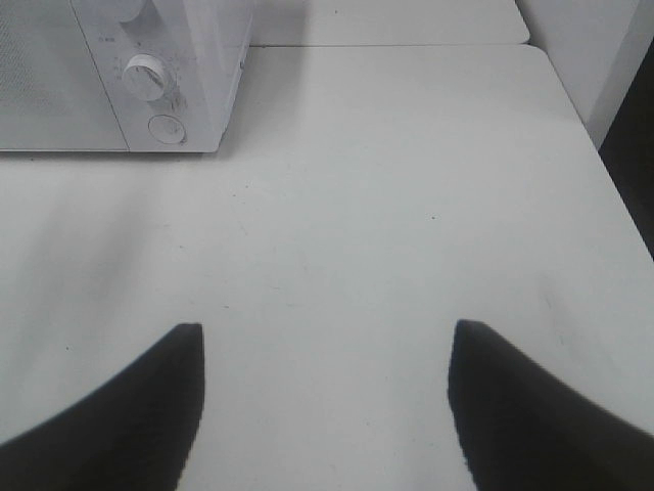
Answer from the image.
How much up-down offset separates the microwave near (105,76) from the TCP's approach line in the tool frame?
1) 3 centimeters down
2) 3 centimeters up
2) 3 centimeters up
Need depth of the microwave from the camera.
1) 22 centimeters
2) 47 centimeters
2) 47 centimeters
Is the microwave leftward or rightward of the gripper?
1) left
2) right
1) left
